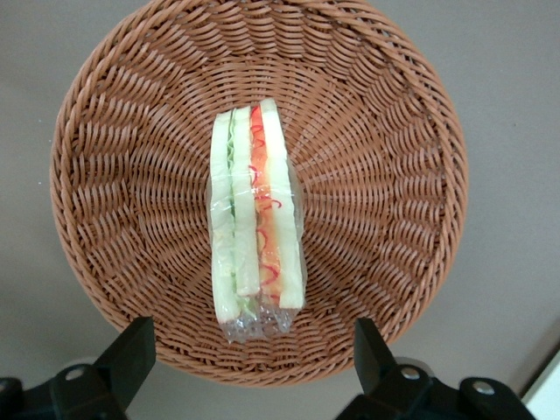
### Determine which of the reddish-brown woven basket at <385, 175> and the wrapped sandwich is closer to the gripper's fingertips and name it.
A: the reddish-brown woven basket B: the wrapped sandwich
B: the wrapped sandwich

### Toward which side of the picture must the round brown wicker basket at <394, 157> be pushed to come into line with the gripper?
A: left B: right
A: left

